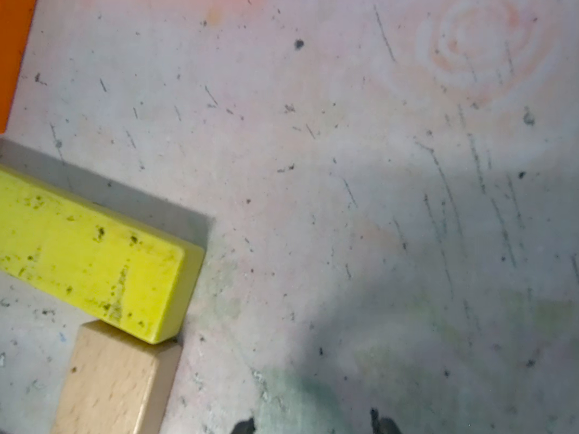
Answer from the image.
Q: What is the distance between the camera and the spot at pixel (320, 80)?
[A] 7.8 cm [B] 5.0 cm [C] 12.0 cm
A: C
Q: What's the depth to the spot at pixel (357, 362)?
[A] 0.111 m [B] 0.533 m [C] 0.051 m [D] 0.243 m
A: A
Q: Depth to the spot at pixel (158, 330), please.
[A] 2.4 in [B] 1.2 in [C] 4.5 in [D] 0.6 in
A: C
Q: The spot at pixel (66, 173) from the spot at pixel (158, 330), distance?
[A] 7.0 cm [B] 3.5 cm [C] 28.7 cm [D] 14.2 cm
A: A
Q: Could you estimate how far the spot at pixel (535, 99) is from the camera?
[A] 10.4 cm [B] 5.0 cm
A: A
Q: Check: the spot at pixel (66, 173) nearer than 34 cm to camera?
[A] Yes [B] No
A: A
